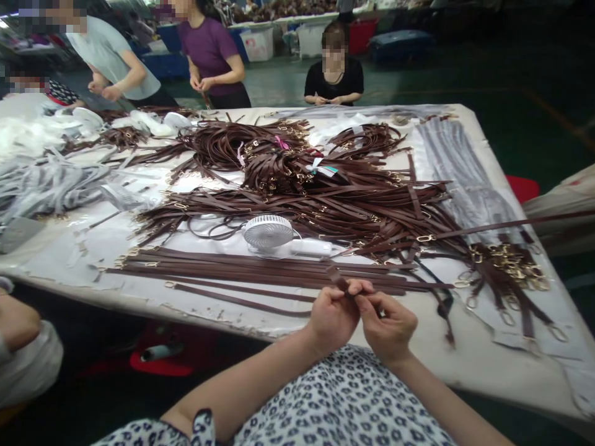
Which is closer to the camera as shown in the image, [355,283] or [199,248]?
[355,283]

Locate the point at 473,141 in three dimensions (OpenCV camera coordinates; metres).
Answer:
(0.994, -0.616, 1.143)

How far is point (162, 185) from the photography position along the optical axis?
1.138 meters

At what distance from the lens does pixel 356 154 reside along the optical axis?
1077 mm

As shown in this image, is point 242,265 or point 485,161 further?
point 485,161

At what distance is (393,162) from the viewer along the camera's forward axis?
3.482 feet

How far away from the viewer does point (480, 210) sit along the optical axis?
2.380ft

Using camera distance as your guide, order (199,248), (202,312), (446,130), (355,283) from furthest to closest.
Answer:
(446,130) > (199,248) > (202,312) > (355,283)

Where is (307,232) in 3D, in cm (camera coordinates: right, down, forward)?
(3.8, 4.8, 76.8)

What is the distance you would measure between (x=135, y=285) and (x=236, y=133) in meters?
1.129

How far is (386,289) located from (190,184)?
115.6 centimetres

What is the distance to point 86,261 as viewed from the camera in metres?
0.829

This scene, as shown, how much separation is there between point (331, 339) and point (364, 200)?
68.0cm

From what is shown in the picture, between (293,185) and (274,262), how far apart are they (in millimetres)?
449

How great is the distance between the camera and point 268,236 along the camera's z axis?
645 mm

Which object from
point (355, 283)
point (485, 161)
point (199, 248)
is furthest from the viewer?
point (485, 161)

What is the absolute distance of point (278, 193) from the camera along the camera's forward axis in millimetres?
914

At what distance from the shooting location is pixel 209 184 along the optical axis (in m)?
1.074

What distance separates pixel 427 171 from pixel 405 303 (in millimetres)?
826

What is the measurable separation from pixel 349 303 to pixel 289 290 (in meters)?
0.373

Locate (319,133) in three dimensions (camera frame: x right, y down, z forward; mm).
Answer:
(139, -776, 1282)

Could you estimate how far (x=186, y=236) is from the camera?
855 mm

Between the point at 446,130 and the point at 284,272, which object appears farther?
the point at 446,130
